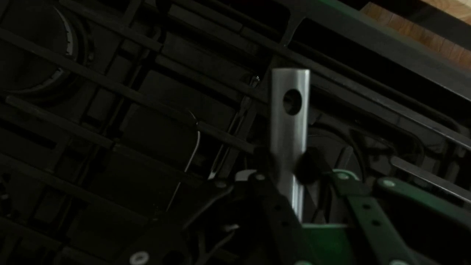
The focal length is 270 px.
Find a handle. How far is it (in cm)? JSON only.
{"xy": [290, 121], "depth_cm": 16.2}
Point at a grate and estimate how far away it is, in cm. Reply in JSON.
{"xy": [88, 75], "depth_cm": 25.2}
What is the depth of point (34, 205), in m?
0.246
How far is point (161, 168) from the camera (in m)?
0.248
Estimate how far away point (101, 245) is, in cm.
28.0
